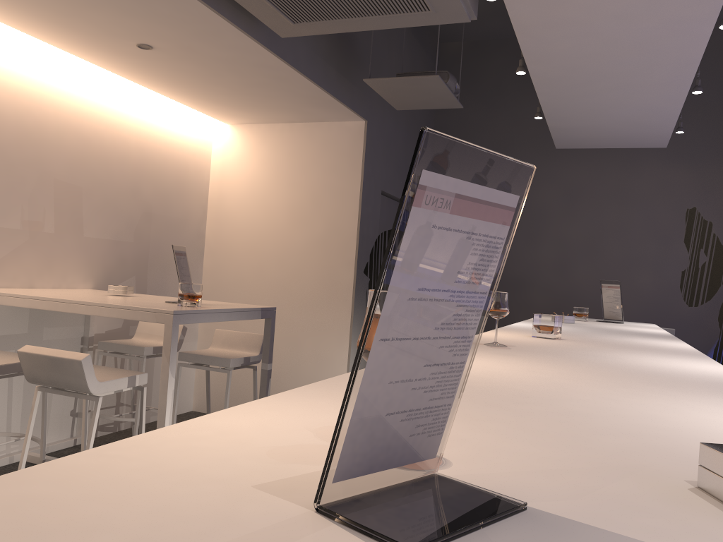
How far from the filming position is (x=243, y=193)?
18.2 feet

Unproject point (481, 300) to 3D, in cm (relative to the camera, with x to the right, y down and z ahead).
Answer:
(12, 3, 62)

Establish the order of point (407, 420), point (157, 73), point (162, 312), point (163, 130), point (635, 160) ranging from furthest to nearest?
point (635, 160), point (163, 130), point (157, 73), point (162, 312), point (407, 420)

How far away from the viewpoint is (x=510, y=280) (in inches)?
261

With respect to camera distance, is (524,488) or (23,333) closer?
(524,488)

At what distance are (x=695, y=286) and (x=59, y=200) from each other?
386 centimetres

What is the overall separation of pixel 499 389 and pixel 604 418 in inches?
10.2

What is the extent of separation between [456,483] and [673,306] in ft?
20.2

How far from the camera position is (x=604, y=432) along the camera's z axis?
958 mm

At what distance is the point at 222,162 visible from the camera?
5.64 meters

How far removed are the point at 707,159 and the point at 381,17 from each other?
4.35 meters

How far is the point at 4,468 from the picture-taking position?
3.80m

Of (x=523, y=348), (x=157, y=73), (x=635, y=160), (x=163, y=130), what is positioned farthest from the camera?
(x=635, y=160)

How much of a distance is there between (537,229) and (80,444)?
184 inches

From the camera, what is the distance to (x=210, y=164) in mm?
5688

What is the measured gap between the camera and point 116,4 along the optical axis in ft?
10.4

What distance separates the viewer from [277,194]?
5427 mm

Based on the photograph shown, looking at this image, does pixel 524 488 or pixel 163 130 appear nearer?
pixel 524 488

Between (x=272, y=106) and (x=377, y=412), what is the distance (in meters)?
4.61

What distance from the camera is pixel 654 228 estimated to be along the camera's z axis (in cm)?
615

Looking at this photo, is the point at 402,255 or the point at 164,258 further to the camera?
the point at 164,258

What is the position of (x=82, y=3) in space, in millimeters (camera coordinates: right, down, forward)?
(-1414, -1360, 3179)

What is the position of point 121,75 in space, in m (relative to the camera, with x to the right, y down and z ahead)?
(-1.68, -1.37, 4.38)
